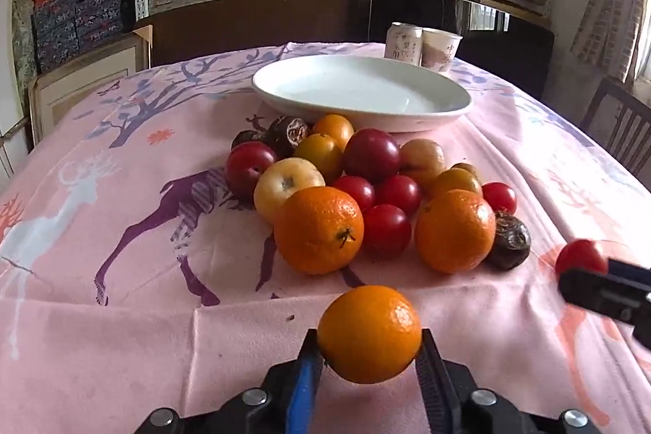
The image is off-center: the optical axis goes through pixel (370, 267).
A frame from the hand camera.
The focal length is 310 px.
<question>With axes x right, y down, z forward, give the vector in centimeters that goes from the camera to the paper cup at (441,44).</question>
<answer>(12.8, -37.7, 43.8)</answer>
